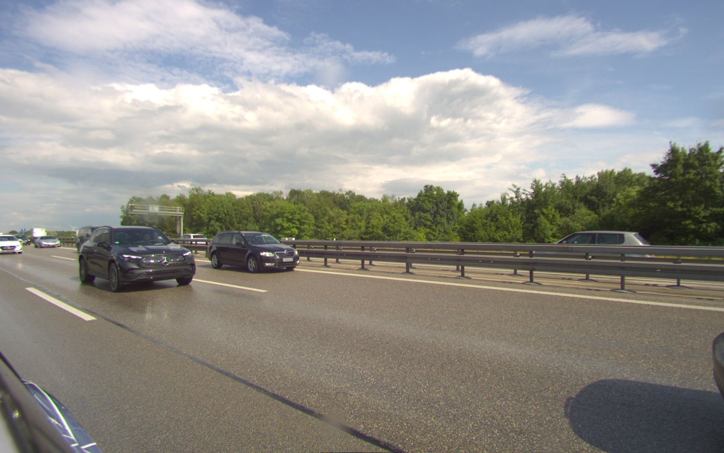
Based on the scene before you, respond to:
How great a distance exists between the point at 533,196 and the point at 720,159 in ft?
90.3

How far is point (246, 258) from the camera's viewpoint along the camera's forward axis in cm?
1334

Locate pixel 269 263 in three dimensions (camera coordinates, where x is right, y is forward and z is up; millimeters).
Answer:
(-3050, 13194, -1303)

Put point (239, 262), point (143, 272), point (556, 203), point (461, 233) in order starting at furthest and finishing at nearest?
point (461, 233) > point (556, 203) > point (239, 262) > point (143, 272)

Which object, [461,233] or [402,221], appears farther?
[461,233]

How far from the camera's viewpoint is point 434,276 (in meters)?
11.7

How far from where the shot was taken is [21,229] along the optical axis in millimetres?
75823

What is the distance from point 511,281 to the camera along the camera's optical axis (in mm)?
10557

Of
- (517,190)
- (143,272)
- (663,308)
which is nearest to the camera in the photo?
(663,308)

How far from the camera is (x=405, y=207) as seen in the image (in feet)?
234

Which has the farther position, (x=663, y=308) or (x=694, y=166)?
(x=694, y=166)

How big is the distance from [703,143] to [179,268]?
1373 inches

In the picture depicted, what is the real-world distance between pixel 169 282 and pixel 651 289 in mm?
12629

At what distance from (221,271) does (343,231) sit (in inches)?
2251

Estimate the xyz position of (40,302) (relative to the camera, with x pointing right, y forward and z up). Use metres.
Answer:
(-7.05, 8.39, -1.67)

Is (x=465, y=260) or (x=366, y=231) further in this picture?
(x=366, y=231)

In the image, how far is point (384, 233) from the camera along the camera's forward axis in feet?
199

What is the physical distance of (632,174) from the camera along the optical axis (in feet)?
194

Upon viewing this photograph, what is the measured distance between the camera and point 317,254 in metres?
15.2

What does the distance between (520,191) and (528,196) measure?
2.48 m

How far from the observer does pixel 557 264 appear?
941cm

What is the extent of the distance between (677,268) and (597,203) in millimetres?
49254

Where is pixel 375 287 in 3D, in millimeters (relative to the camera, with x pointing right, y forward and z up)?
(497, 9631, -1550)
